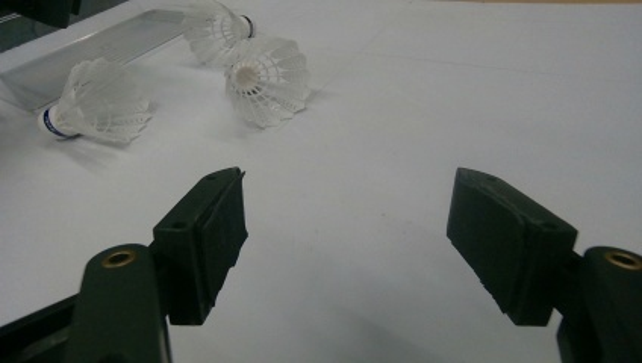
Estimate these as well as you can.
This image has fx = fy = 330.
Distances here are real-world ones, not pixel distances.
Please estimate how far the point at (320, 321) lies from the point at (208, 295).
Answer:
distance from the point at (320, 321) to the point at (208, 295) is roughly 7.4cm
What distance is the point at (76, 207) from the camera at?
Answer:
The depth at the point at (76, 207) is 20.6cm.
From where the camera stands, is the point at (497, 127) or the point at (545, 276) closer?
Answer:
The nearer to the camera, of the point at (497, 127) and the point at (545, 276), is the point at (545, 276).
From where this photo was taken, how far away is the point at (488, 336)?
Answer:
From the lens, the point at (488, 336) is about 12.4cm away.
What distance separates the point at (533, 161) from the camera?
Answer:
The point at (533, 161) lies at roughly 18.6cm from the camera.
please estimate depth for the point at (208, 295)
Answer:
The camera sees the point at (208, 295) at a depth of 7.5cm.
